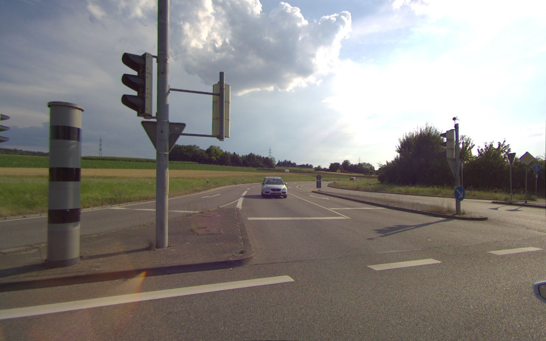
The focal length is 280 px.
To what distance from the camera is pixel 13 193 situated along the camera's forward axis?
39.8ft

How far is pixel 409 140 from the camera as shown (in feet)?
164

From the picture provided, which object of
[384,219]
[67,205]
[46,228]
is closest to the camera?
[67,205]

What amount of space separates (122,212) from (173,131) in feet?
20.7

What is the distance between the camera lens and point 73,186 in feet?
14.1

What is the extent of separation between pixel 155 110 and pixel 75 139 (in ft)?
4.73

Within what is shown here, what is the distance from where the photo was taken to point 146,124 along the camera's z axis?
18.1ft

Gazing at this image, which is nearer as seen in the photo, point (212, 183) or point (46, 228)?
point (46, 228)

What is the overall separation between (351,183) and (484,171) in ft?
49.1

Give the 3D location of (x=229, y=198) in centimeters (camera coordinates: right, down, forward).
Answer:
(-273, 151, 1678)

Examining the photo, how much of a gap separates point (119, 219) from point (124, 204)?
4788 millimetres

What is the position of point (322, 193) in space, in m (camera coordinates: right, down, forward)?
(4.06, 1.71, 24.17)

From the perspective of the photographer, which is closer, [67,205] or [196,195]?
[67,205]

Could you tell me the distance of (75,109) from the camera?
173 inches

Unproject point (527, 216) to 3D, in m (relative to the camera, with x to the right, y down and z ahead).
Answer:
(9.56, 1.62, 10.63)

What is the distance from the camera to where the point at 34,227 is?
7291mm

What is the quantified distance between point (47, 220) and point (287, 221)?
7414mm

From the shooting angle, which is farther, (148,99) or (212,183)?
(212,183)

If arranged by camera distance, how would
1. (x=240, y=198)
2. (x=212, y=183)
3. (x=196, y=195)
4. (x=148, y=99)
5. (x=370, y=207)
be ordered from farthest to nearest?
(x=212, y=183) → (x=196, y=195) → (x=240, y=198) → (x=370, y=207) → (x=148, y=99)

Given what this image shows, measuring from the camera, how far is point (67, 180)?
421 cm

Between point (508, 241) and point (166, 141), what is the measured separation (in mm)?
7951

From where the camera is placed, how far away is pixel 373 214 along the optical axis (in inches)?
434

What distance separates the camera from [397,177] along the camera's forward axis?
4614 centimetres
